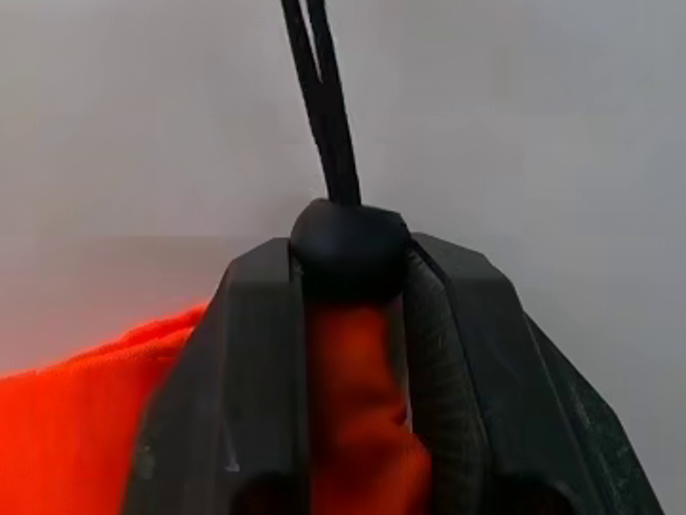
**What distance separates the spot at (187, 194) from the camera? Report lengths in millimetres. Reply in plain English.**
Its depth is about 106 millimeters.

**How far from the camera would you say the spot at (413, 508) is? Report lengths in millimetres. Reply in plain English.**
Around 76 millimeters.

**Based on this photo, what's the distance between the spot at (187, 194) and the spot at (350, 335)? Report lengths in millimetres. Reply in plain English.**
Around 33 millimeters, point to point.

